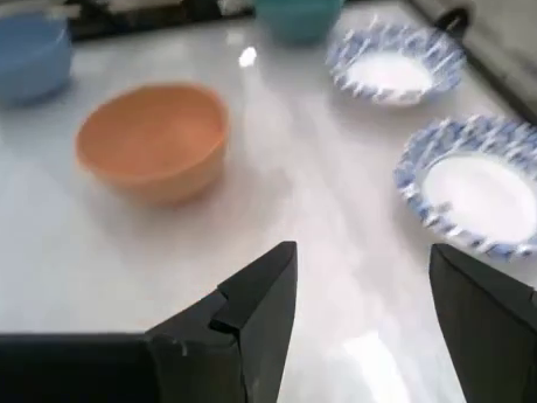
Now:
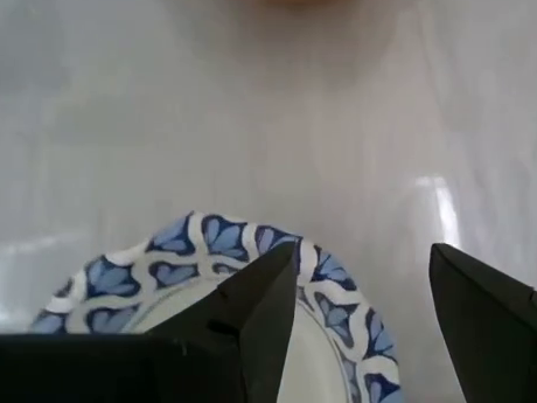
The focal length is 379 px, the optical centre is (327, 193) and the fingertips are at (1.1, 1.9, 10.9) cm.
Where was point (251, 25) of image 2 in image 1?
[143, 219]
